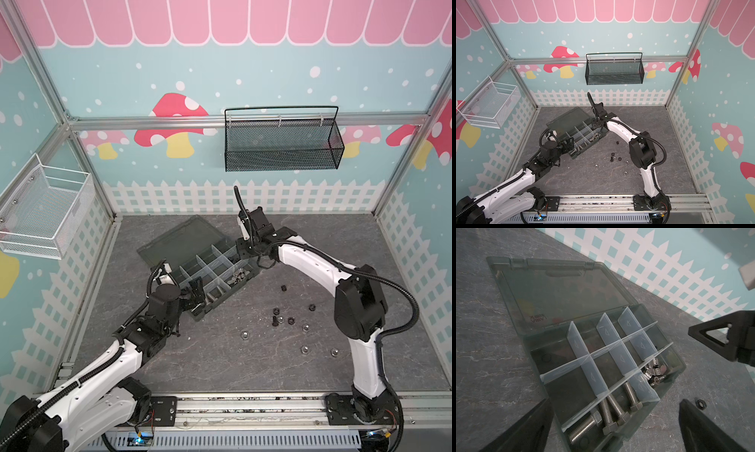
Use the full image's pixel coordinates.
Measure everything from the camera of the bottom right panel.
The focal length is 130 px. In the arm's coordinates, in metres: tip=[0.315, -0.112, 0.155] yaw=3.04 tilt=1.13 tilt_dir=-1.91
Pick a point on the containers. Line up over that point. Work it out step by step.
Containers: at (587, 363)
Spot straight below the gripper: (580, 417)
Offset right in the picture ≈ 0.005 m
Offset up in the picture ≈ 0.075 m
Picture right, in the arm's axes = (cos(yaw), sin(yaw)) = (cos(3.04), sin(3.04)) = (-0.995, 0.101)
Picture up, in the arm's axes = (-sin(yaw), cos(yaw)) = (-0.101, -0.995)
Move = offset right × picture right + offset up × picture up = 0.005 × (-0.995, 0.101) + 0.075 × (-0.101, -0.995) = (-0.013, -0.074) m
Goal = tip + move = (0.315, -0.112) + (-0.013, -0.074) = (0.302, -0.186) m
Length of the move = √((-0.013)² + (-0.074)²) = 0.075 m
Already lined up (within 0.02 m)? 0.075 ≥ 0.02, so no
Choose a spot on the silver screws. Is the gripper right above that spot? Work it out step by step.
Silver screws: at (616, 407)
Spot straight below the gripper: (580, 417)
Offset right in the picture ≈ 0.071 m
Offset up in the picture ≈ 0.017 m
Picture right, in the arm's axes = (cos(yaw), sin(yaw)) = (cos(3.04), sin(3.04)) = (-0.995, 0.101)
Picture up, in the arm's axes = (-sin(yaw), cos(yaw)) = (-0.101, -0.995)
Move = offset right × picture right + offset up × picture up = 0.071 × (-0.995, 0.101) + 0.017 × (-0.101, -0.995) = (-0.072, -0.010) m
Goal = tip + move = (0.315, -0.112) + (-0.072, -0.010) = (0.243, -0.122) m
Length of the move = √((-0.072)² + (-0.010)²) = 0.073 m
Lined up (within 0.02 m)? 0.073 ≥ 0.02, so no
